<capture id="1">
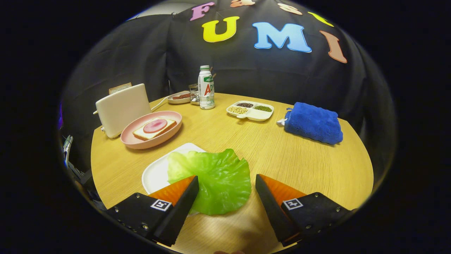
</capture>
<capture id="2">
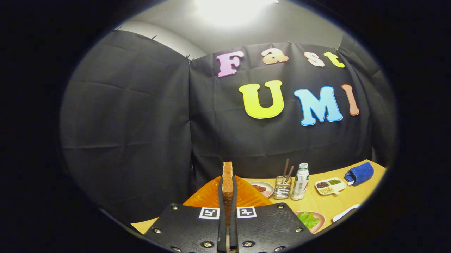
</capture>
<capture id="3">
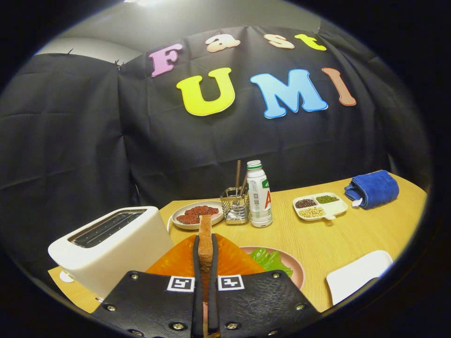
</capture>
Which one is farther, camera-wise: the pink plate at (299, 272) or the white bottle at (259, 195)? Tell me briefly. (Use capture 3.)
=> The white bottle.
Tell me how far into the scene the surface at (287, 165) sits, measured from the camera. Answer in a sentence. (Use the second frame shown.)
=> Its depth is about 0.474 m.
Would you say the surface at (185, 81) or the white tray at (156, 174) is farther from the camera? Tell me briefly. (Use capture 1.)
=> The surface at (185, 81), by depth.
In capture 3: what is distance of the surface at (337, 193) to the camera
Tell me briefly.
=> 0.442 m from the camera.
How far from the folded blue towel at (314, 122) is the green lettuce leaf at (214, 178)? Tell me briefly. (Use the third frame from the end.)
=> 0.289 m
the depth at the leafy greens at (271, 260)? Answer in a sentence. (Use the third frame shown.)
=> It's 0.210 m away.
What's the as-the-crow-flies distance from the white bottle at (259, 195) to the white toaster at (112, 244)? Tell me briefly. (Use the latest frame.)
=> Best guess: 0.332 m.
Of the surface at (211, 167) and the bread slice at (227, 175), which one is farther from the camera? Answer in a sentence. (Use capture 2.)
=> The surface at (211, 167) is farther.
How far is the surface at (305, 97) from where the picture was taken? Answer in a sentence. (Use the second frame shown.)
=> The surface at (305, 97) sits about 0.640 m away.
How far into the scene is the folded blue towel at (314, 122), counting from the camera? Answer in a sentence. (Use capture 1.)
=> It's roughly 0.251 m from the lens.
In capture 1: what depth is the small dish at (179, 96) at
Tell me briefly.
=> 0.570 m.
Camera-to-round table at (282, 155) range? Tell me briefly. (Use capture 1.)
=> Around 0.220 m.
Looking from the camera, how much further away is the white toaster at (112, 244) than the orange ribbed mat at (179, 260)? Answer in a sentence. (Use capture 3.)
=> The white toaster at (112, 244) sits 0.032 m further back.
